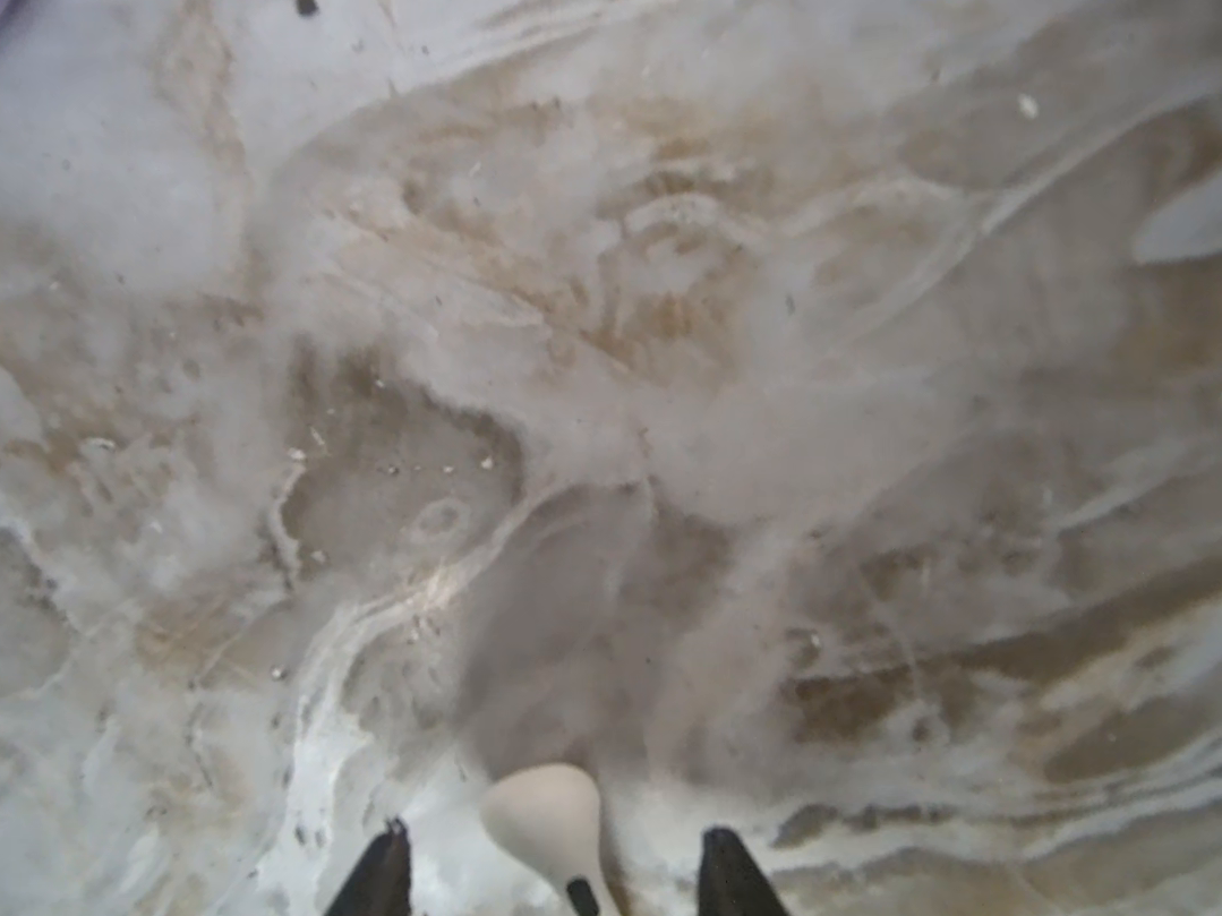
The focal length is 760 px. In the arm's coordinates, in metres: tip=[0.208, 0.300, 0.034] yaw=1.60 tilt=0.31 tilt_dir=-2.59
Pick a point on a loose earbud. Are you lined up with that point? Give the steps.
Loose earbud: at (562, 856)
Going straight down, the gripper lands at: (566, 785)
Offset right in the image ≈ 0.000 m
Offset up in the image ≈ -0.009 m
Image right, in the arm's axes = (cos(yaw), sin(yaw)) = (cos(1.60), sin(1.60)) = (-0.029, 1.000)
Image up, in the arm's axes = (-sin(yaw), cos(yaw)) = (-1.000, -0.029)
Move = offset right × image right + offset up × image up = 0.000 × (-0.029, 1.000) + (-0.009) × (-1.000, -0.029) = (0.009, 0.000) m
Goal = tip + move = (0.208, 0.300) + (0.009, 0.000) = (0.217, 0.300) m
Length of the move = √(0.009² + 0.000²) = 0.009 m
Lined up (within 0.02 m)? 0.009 < 0.02, so yes
